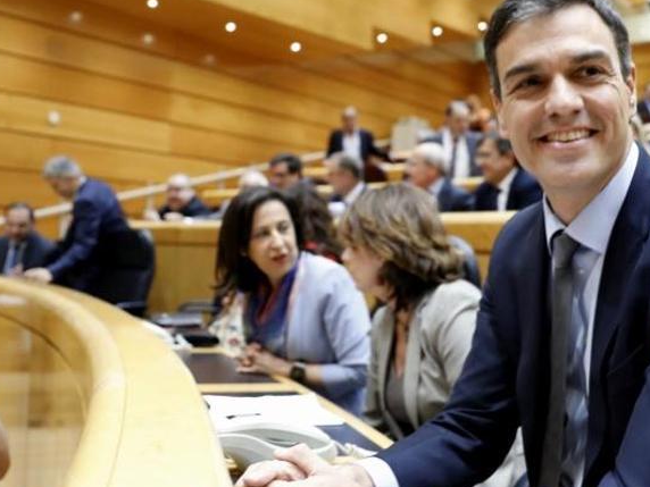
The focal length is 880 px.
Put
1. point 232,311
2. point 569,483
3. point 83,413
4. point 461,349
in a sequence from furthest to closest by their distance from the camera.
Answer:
point 232,311, point 461,349, point 83,413, point 569,483

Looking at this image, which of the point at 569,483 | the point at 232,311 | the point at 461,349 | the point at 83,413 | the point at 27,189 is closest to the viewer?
the point at 569,483

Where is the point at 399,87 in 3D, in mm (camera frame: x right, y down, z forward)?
(784, -1640, 9234)

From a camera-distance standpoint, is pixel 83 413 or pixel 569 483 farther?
pixel 83 413

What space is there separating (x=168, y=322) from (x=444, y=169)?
2.00m

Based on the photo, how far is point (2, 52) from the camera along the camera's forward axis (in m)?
5.89

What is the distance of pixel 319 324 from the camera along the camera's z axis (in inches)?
77.4

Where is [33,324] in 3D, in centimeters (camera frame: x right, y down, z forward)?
(-69, 19, 212)

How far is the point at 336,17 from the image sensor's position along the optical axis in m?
6.98

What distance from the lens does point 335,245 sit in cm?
252

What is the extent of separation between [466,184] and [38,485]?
3460 millimetres

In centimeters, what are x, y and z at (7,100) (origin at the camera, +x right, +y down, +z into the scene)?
(-208, -94, 593)

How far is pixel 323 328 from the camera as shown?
1970 millimetres

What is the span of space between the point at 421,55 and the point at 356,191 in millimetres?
4968

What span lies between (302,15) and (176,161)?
5.03 ft

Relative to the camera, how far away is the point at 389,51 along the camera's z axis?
27.7ft

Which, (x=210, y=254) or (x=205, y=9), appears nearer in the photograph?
(x=210, y=254)

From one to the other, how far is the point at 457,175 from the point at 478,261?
394cm

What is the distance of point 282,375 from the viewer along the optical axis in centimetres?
186

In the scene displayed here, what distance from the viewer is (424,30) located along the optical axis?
7720mm

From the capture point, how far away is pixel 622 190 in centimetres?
81

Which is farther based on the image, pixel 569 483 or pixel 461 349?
pixel 461 349

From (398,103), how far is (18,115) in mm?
4373
